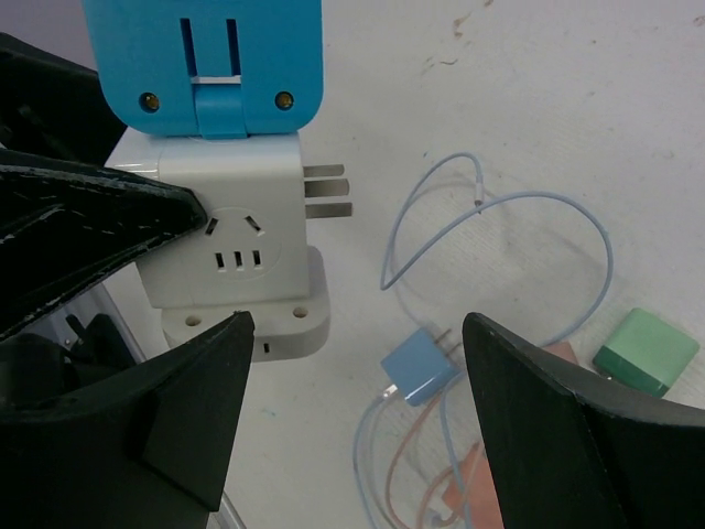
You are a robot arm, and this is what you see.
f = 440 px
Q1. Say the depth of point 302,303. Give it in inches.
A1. 6.5in.

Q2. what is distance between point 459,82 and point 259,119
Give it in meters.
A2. 0.301m.

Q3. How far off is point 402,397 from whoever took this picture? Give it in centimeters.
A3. 34.0cm.

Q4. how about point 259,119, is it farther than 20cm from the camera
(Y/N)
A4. N.

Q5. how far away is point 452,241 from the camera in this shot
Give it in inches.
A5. 13.8in.

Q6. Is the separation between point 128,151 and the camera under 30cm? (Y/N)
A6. Y.

